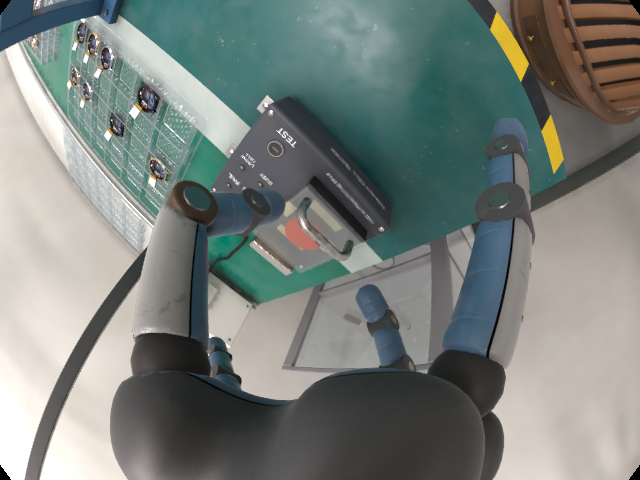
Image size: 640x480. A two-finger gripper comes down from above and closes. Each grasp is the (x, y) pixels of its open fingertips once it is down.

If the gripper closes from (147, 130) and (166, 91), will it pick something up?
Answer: No

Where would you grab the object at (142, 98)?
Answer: [[143, 75], [155, 119]]

